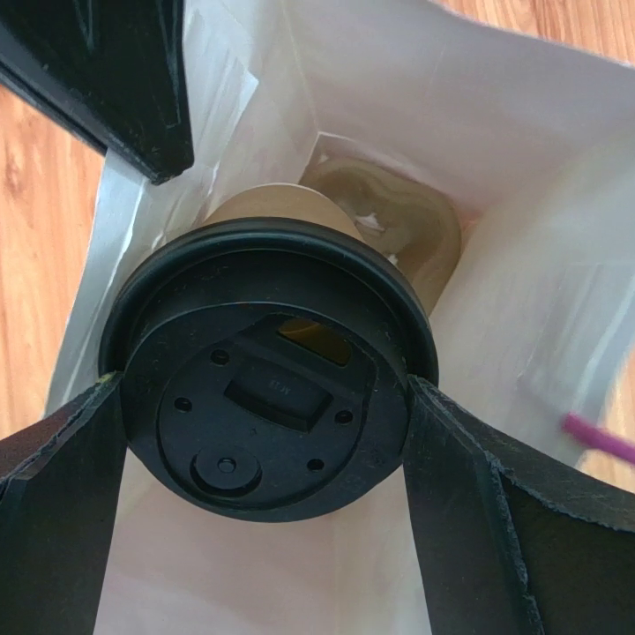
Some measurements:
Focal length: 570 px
[request] What depth would a depth sensor at the camera report for the takeout coffee at [268, 384] (cm)? Roughly is fine. Don't use digits.
[reply] Fourteen centimetres
[request] Set the gripper width for the takeout coffee at [268, 384]: how wide is it (cm)? Roughly is fine. Don't use digits.
[reply] Eight centimetres
